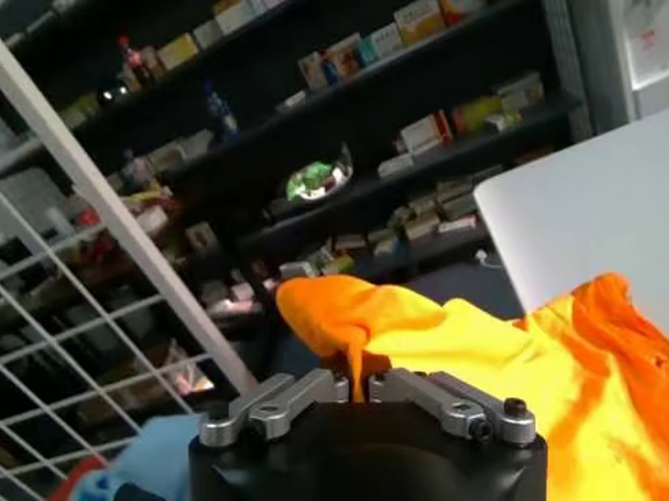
additional distance the point at 266,46 beyond the point at 540,177 (meters) = 1.1
additional distance the point at 278,262 beyond the point at 387,278 (meters) = 0.3
range offset the point at 239,213 behind the point at 540,25 (meters) = 0.3
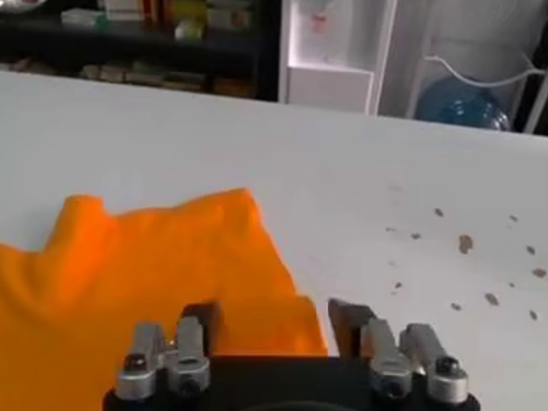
additional distance the point at 125,0 beyond the point at 328,76 (meters) = 0.2
range offset the point at 482,6 behind the point at 475,216 (meters) = 1.2
